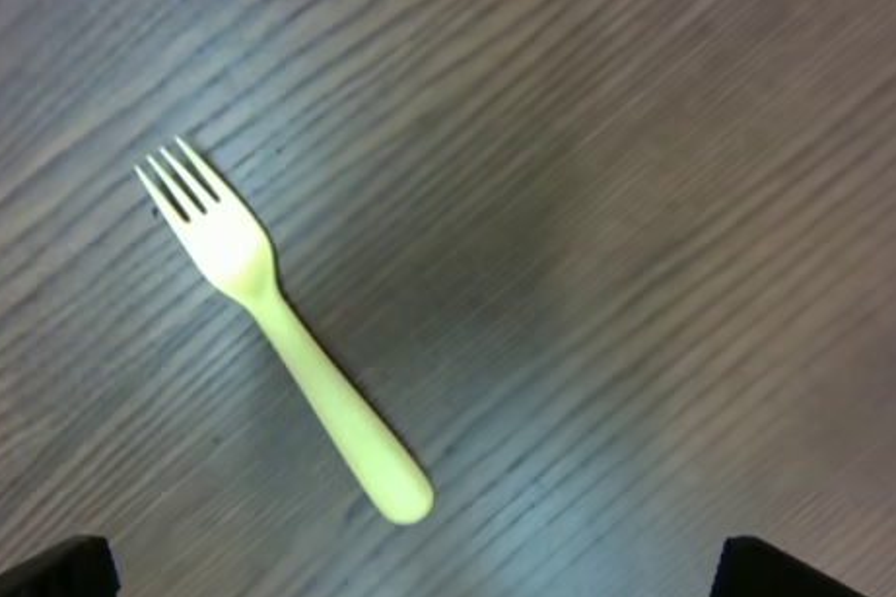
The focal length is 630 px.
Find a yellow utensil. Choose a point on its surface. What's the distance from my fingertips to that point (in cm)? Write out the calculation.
Where the fingertips would meet: at (403, 573), depth ~ 9.5 cm
Yellow utensil: at (218, 228), depth ~ 21.1 cm
Forward = object depth - fingertip depth = 21.1 - 9.5 = 11.6 cm
Right of the fingertips ~ -6.2 cm
Down from the fingertips ~ -7.3 cm
Total distance = sqrt(forward**2 + right**2 + down**2) = sqrt(11.6**2 + (-6.2)**2 + (-7.3)**2) = 15.0 cm
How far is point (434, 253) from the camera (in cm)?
22.6
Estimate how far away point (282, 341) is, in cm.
22.0
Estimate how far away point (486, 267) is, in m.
0.229
